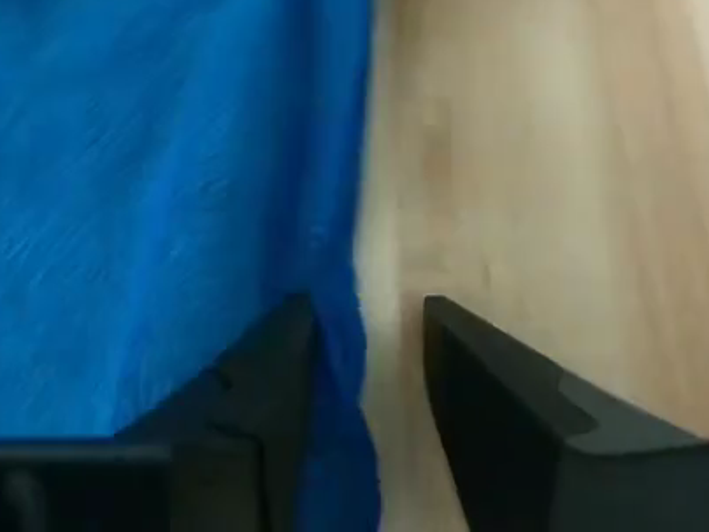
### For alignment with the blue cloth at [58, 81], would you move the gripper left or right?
Left.

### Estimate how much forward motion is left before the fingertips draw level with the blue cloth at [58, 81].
3.2 cm.

